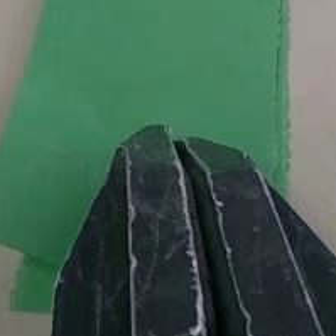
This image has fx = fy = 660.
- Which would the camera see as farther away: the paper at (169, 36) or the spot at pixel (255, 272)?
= paper at (169, 36)
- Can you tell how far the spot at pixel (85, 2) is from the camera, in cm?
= 11.9
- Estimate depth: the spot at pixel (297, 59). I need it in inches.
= 4.4
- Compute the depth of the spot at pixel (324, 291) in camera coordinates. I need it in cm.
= 6.8
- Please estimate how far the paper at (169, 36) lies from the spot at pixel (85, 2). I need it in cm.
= 1.8
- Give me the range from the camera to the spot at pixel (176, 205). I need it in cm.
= 7.4
